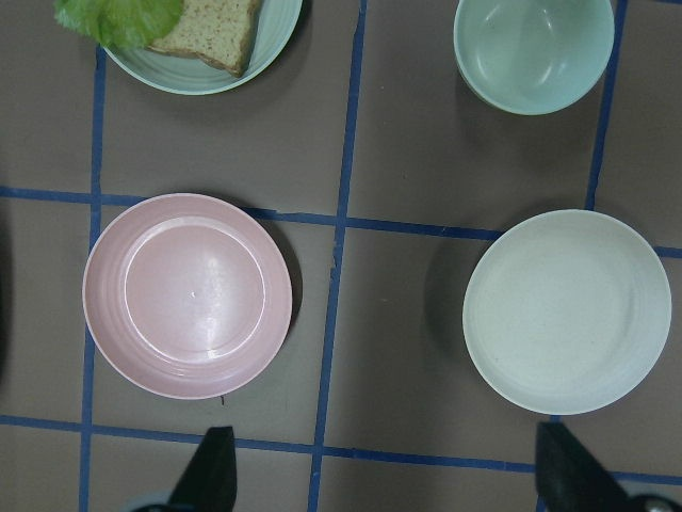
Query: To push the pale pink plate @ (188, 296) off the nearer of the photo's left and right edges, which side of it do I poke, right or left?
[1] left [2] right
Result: 2
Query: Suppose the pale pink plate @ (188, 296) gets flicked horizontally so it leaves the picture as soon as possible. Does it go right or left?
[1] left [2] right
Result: 1
